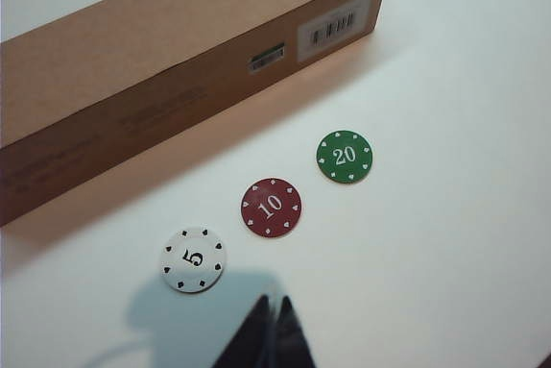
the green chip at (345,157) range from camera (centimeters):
30
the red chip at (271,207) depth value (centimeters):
28
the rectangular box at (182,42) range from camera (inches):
10
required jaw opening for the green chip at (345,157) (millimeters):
38
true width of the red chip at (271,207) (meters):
0.04
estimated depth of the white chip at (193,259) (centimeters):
27
